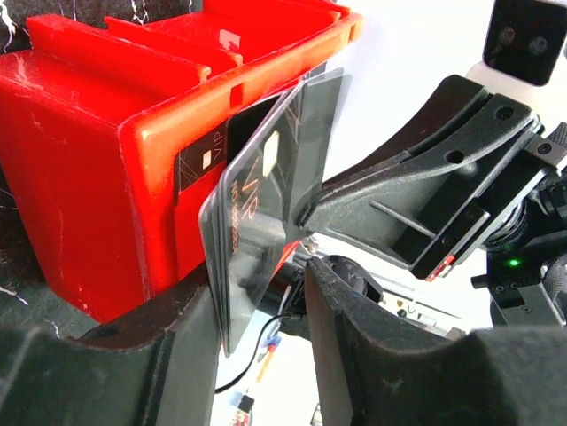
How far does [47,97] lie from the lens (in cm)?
9.7

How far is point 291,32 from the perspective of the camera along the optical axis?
6.38 inches

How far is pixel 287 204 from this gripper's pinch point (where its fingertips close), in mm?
24

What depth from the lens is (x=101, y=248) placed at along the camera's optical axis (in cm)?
12.1

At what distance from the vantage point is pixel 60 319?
182 millimetres

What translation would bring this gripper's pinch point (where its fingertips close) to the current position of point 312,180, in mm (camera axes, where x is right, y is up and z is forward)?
(20, 33, 11)

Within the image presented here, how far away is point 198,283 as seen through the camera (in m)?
0.11

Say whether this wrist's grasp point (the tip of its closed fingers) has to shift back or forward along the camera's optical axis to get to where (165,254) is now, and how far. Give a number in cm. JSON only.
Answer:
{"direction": "back", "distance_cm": 4.3}

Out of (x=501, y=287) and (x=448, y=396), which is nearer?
(x=448, y=396)

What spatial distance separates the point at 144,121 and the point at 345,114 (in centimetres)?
51.1

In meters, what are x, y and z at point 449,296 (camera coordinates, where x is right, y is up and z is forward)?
(0.303, -0.153, 0.707)

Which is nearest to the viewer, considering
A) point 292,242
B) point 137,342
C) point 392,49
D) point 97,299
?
point 137,342

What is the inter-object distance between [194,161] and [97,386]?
0.06m

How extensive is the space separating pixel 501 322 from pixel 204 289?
0.900 feet

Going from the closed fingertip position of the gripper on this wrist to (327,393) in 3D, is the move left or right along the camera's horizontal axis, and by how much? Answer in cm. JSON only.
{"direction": "right", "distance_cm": 1.9}

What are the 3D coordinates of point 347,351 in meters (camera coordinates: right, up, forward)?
(0.012, -0.026, 0.071)

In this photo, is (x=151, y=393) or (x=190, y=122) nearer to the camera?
(x=151, y=393)

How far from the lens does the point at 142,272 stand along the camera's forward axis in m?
0.12

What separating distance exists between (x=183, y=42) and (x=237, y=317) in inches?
3.58

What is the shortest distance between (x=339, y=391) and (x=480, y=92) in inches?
7.18

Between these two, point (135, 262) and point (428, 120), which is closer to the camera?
point (135, 262)

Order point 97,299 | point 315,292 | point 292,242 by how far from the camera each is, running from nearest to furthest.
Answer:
1. point 315,292
2. point 97,299
3. point 292,242

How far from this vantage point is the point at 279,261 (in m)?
0.17

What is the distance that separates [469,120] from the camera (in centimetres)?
19.6

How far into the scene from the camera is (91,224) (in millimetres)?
116

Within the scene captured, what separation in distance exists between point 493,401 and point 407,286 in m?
0.73

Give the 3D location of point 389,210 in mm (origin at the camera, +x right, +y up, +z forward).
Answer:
(53, 1, 194)
